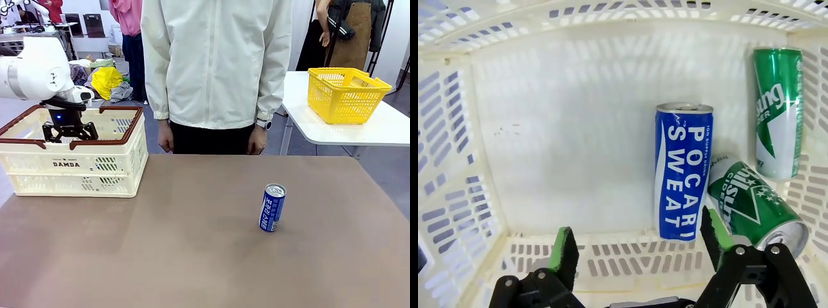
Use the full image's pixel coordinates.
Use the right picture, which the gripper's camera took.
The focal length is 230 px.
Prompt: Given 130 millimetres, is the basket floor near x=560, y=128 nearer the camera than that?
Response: No.

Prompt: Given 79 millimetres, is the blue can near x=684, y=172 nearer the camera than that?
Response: No.

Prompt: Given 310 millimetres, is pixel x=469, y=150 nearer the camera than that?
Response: Yes.

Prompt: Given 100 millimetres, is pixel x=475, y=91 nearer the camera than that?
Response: No.

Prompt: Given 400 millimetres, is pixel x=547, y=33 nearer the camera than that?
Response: Yes.

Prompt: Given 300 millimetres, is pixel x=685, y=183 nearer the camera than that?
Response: Yes.

